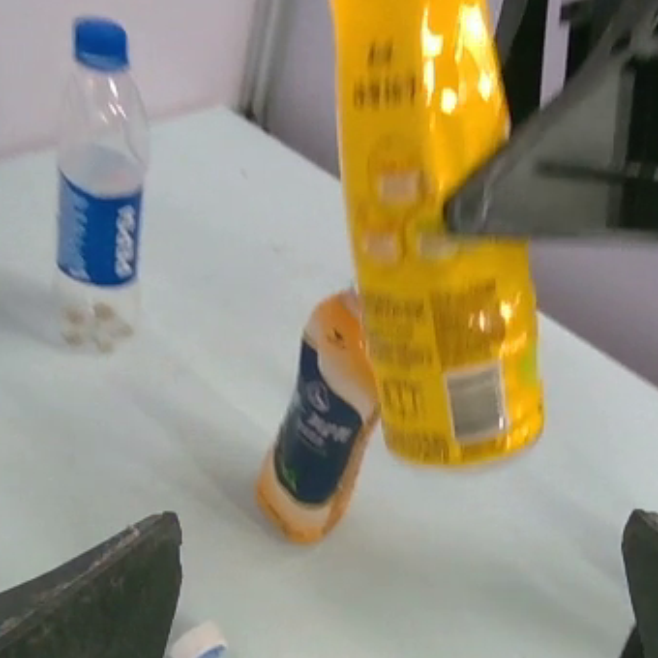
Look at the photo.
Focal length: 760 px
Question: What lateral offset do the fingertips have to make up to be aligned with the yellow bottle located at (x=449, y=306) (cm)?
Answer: 1.6 cm right

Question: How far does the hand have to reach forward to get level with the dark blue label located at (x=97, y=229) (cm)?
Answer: 34.9 cm

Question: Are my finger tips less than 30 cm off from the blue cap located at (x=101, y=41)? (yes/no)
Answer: No

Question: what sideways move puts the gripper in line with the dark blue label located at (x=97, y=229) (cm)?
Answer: 20.7 cm left

